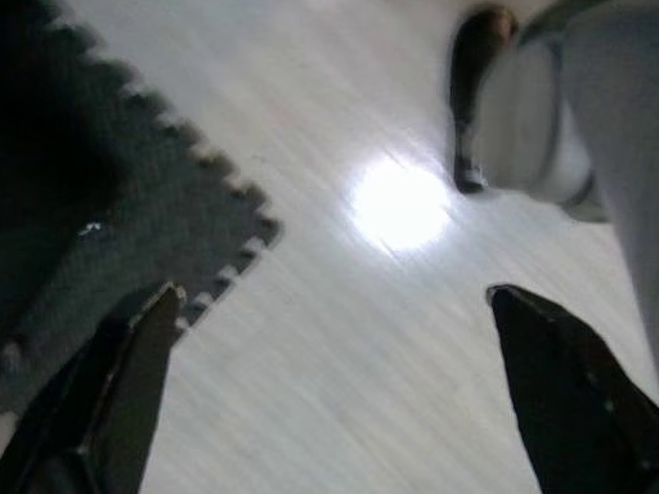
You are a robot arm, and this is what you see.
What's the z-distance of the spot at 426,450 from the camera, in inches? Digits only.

28.1

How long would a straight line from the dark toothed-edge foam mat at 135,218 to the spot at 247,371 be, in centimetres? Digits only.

25.0

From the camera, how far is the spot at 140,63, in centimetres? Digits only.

58.6

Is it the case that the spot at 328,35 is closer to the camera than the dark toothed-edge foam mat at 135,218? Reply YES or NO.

YES

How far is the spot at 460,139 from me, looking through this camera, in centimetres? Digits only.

58.1

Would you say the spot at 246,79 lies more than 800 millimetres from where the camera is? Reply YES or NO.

NO

